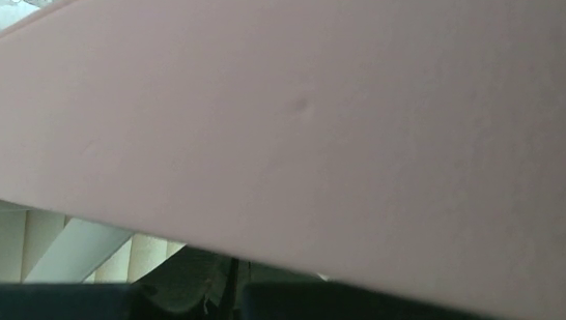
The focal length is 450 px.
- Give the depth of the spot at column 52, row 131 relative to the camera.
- 8.6 centimeters.
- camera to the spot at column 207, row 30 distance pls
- 6.0 centimeters.
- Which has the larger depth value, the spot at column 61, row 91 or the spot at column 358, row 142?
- The spot at column 61, row 91.
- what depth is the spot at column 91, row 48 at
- 7.8 centimeters.
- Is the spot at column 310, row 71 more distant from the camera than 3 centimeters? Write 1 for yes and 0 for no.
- 1
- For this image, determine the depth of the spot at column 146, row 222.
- 6.6 centimeters.
